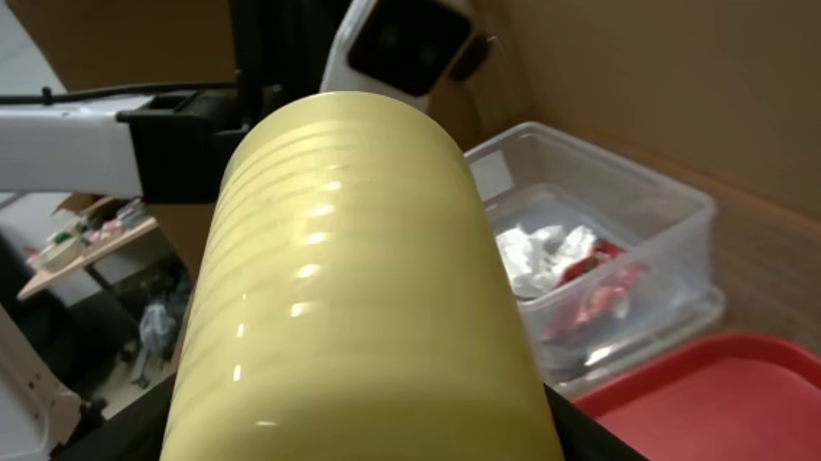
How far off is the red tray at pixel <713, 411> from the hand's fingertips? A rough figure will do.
Estimated at 15 inches.
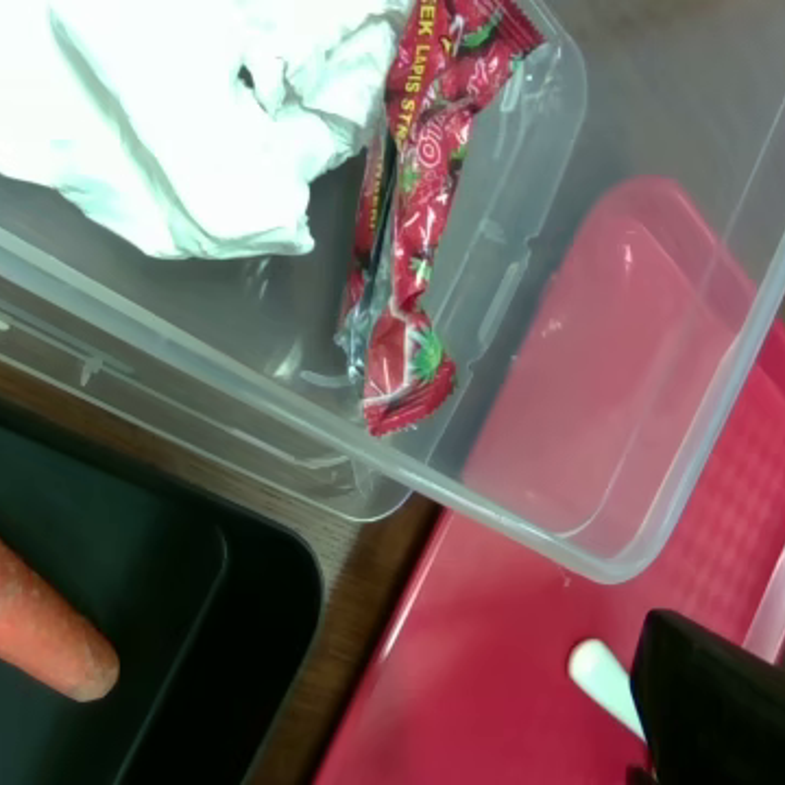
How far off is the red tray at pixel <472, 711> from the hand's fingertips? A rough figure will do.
Estimated at 9 inches.
